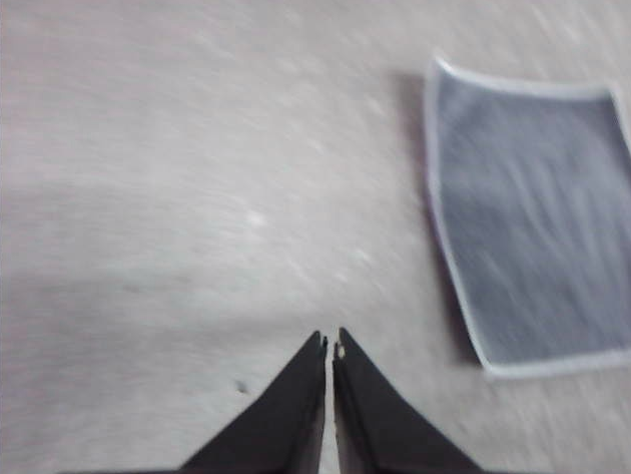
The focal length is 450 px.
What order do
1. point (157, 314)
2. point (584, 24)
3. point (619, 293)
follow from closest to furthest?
point (157, 314) → point (619, 293) → point (584, 24)

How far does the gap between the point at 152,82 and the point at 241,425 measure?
11.95 inches

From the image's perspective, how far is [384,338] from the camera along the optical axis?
294 millimetres

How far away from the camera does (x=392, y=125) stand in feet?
1.21

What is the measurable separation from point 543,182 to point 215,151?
0.27m

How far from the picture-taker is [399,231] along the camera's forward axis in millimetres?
329

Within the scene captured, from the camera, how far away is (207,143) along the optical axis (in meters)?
0.32

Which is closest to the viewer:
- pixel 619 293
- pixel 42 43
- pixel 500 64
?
pixel 42 43

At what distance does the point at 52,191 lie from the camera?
0.28m

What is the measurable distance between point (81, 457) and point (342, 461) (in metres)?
0.18

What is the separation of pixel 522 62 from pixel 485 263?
0.23 m

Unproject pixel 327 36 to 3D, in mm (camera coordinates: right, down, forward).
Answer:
(10, -171, 390)

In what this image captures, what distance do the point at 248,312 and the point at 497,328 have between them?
0.17m

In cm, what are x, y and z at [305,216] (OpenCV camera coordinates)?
(-0.7, -1.4, 31.6)

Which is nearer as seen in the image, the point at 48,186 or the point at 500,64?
the point at 48,186

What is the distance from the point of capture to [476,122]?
39.2cm

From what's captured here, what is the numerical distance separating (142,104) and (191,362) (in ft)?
0.59

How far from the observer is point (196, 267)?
28.3 centimetres

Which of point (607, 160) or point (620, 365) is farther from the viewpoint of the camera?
point (607, 160)

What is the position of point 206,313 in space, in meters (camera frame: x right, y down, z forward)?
(-0.065, 0.045, 0.274)

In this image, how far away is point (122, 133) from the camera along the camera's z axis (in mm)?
307

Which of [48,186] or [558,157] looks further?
[558,157]

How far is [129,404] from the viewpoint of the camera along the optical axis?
24.5cm
